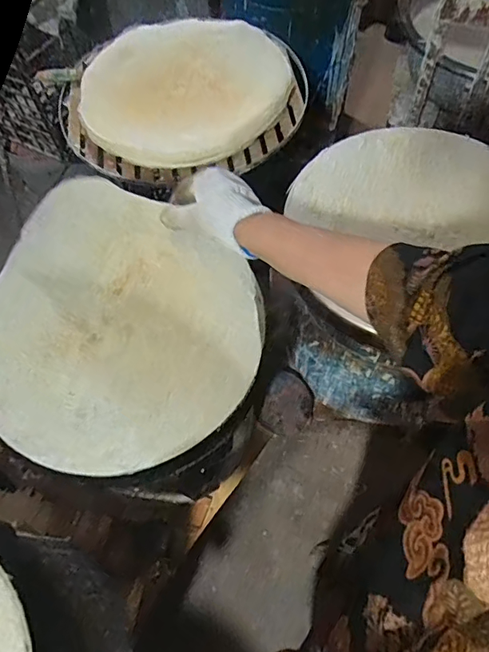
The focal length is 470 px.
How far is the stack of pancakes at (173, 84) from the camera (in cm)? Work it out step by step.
Edge pixels: (80, 84), (294, 84)
Physical span ~ 34.5 cm
Apparent span = 294 - 80 = 214 px
Depth = focal length * physical span / apparent span = 470 * 34.5 / 214 = 75.8 cm
